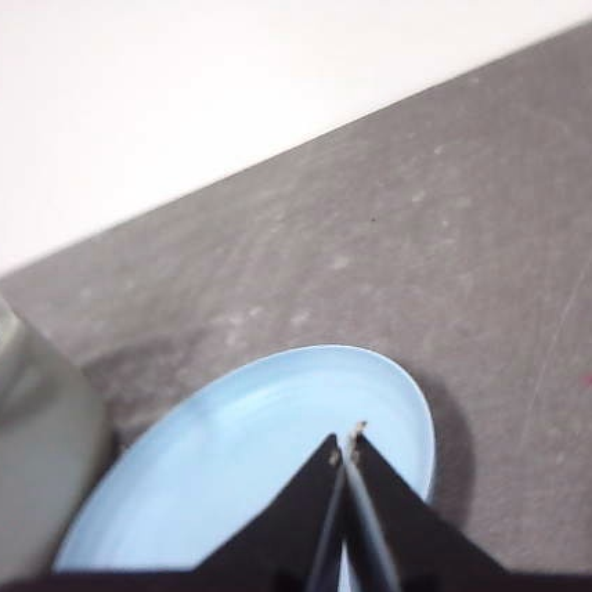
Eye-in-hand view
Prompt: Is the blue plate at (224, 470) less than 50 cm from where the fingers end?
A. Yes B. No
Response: A.

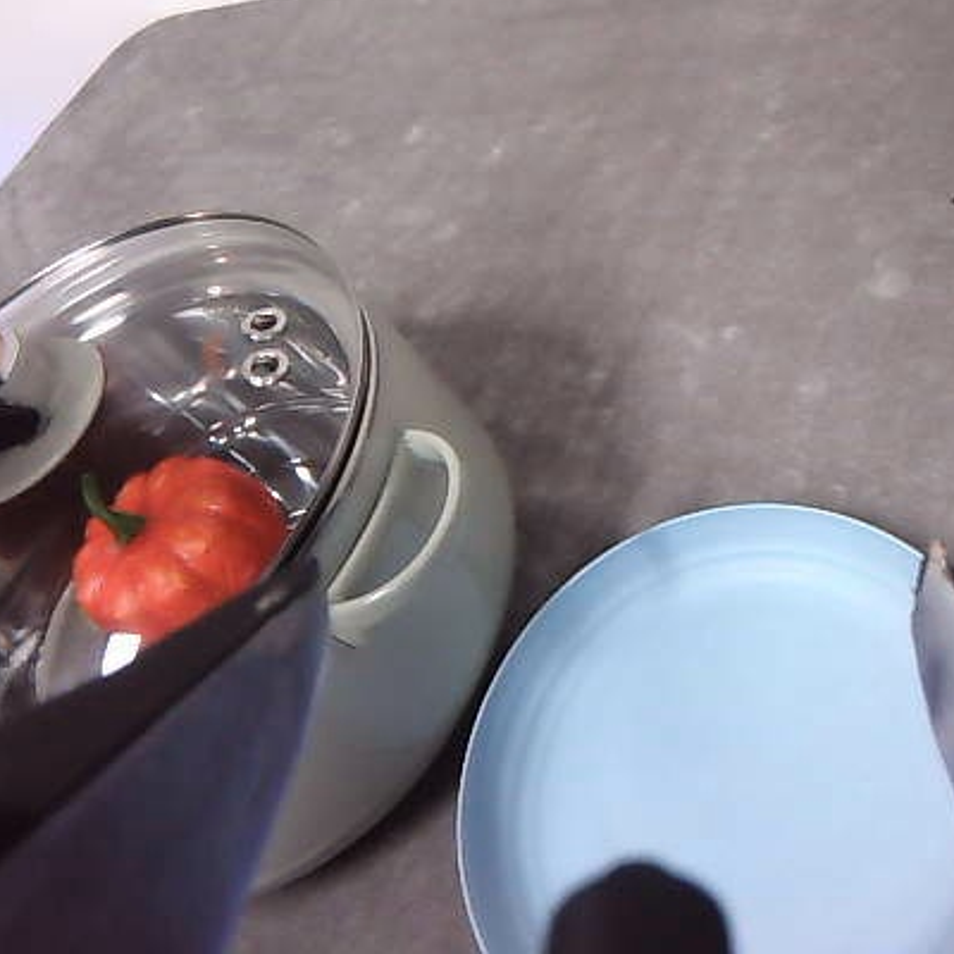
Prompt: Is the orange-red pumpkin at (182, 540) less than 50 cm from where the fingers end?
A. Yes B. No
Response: A.

